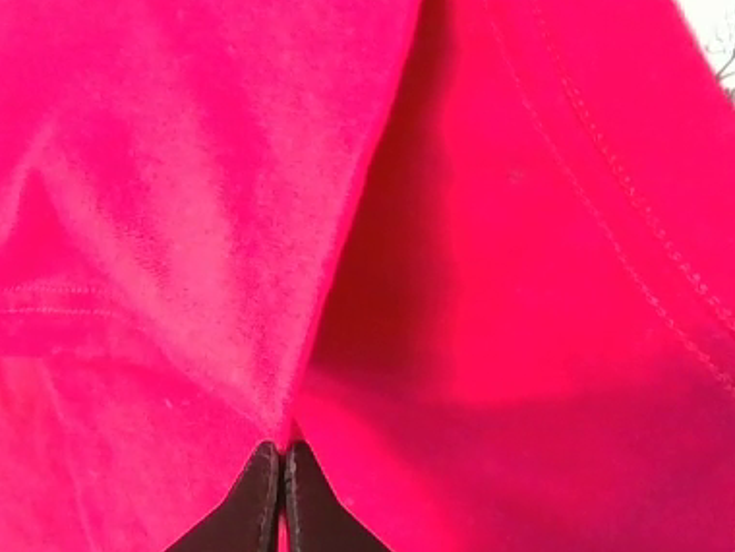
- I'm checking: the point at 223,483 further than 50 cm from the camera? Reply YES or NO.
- NO.
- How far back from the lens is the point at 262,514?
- Around 9.9 cm.
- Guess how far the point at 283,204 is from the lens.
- Around 16.9 cm.
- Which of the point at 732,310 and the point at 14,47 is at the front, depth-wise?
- The point at 732,310.
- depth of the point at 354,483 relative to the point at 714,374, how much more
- Around 5.9 cm.
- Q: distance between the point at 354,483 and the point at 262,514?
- Around 9.6 cm.
